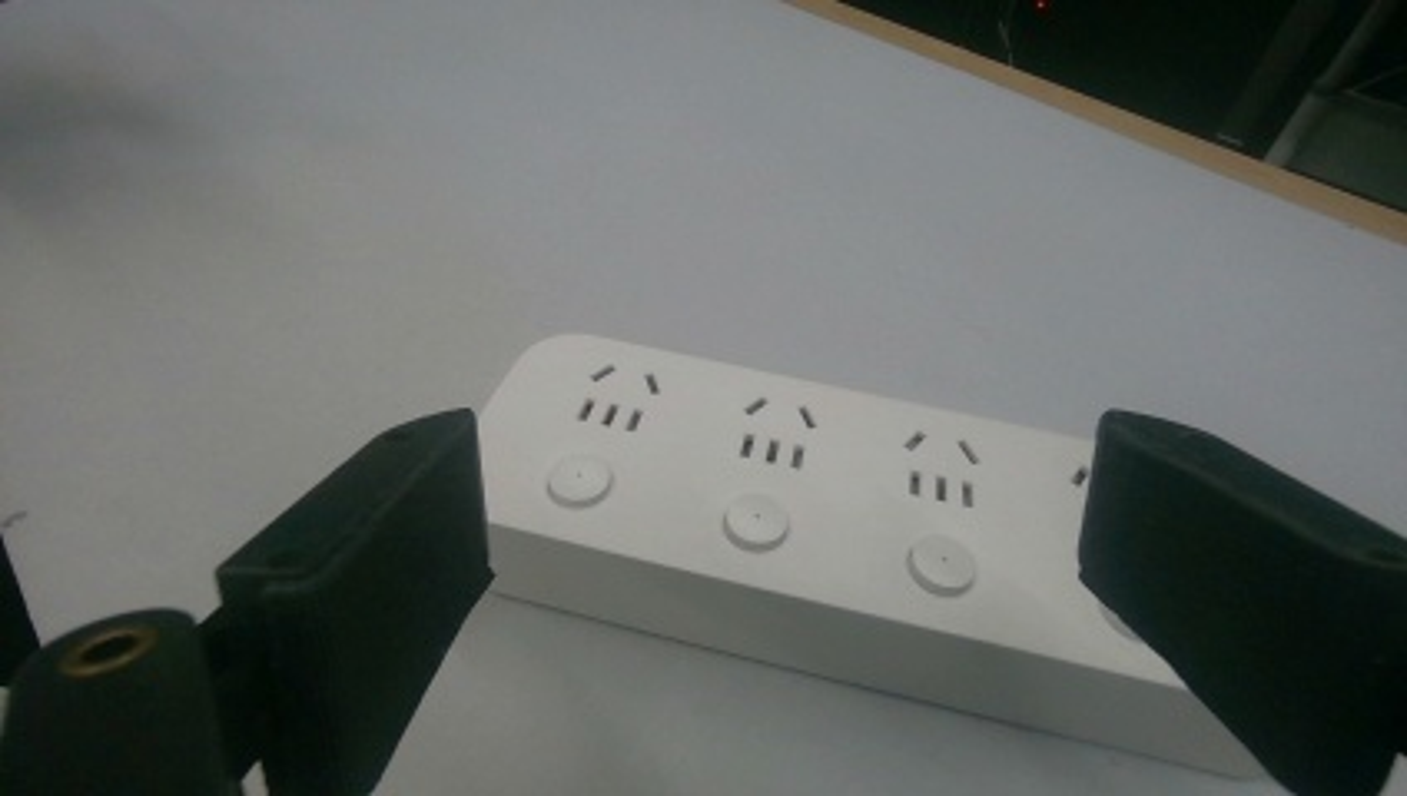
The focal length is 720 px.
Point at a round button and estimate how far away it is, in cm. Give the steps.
Location: (754, 519)
Edge pixels: (725, 522), (788, 522)
Size in pixels = 788 - 725 = 63 px
Physical size ≈ 1.4 cm
Distance from the camera = focal length · physical size / size in pixels = 720 · 1.4 / 63 = 16.0 cm
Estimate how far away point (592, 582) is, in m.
0.163
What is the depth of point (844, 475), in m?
0.175
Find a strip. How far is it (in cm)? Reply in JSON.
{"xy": [831, 548], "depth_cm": 16.0}
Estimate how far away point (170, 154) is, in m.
0.317
